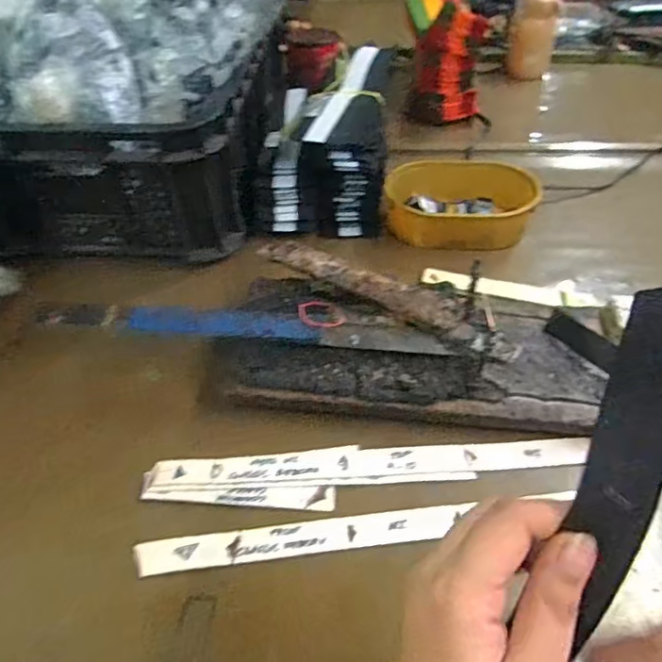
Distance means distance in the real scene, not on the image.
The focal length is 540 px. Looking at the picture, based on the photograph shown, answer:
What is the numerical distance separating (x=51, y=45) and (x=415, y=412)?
535 millimetres

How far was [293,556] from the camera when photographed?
0.430 meters

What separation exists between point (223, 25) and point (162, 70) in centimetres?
8.7

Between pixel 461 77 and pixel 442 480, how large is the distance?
0.694 meters

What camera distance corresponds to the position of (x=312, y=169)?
0.720 meters

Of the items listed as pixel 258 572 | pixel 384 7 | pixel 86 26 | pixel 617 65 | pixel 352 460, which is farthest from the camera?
pixel 384 7

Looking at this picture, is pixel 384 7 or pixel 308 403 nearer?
pixel 308 403

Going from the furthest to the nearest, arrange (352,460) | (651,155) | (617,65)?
(617,65), (651,155), (352,460)

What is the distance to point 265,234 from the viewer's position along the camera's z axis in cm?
71.9

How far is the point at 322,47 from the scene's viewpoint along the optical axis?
41.72 inches

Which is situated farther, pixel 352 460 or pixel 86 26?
pixel 86 26

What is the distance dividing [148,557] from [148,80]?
20.16 inches

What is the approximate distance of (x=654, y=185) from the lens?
787mm

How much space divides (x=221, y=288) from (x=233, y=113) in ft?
0.707

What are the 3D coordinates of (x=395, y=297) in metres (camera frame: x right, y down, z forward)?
(0.062, -0.032, 0.519)

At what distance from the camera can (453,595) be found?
19.8 cm

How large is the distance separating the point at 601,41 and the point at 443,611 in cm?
125.2

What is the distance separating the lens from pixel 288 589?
0.409m

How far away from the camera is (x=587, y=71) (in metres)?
1.098

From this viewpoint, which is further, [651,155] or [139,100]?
[651,155]

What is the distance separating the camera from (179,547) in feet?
1.440

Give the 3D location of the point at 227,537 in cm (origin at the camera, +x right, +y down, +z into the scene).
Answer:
(-8.5, 16.9, 44.4)

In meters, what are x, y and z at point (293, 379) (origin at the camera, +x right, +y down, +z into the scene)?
(-0.035, 0.045, 0.505)
